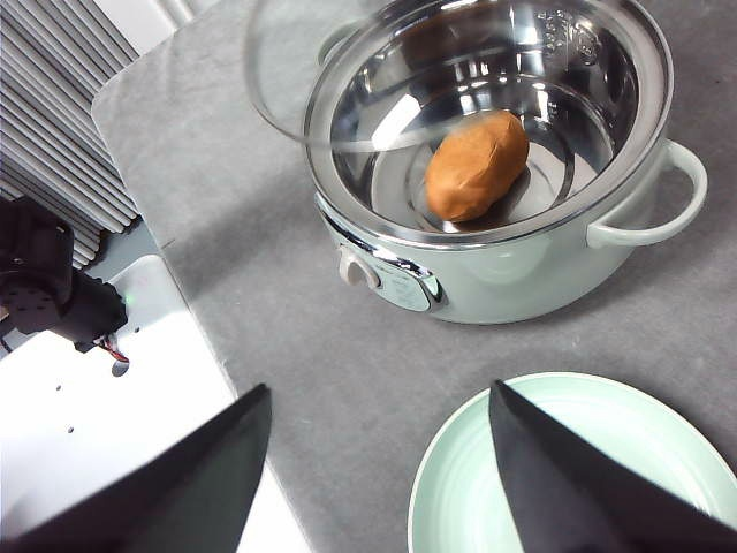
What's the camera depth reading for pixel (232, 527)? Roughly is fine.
10 cm from the camera.
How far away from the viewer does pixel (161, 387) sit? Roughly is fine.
About 48 cm.
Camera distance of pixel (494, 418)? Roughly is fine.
Its depth is about 12 cm.
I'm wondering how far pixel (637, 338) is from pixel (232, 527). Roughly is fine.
My estimate is 35 cm.
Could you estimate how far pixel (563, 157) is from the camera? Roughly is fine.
Roughly 42 cm.
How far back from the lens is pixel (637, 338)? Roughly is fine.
38 cm.
